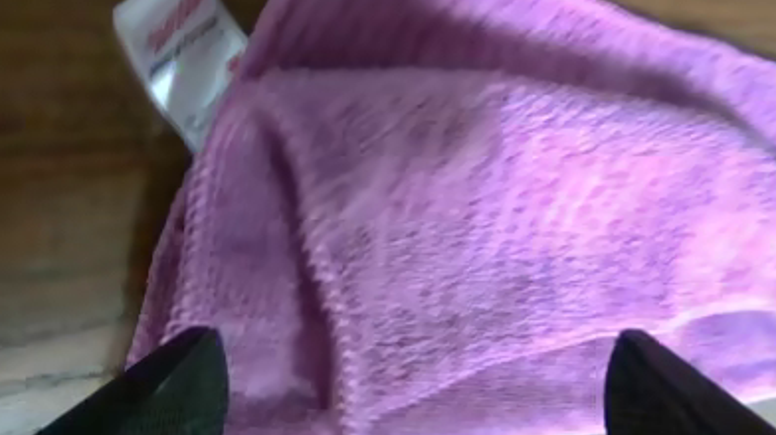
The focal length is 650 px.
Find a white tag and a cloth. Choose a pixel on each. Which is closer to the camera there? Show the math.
White tag: pixel (179, 44), depth ≈ 12.3 cm
Cloth: pixel (545, 212), depth ≈ 16.3 cm
Comparison: 12.3 < 16.3
Closer to the camera: white tag
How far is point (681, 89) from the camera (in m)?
0.205
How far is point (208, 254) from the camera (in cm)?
11.9
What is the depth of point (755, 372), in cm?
23.0
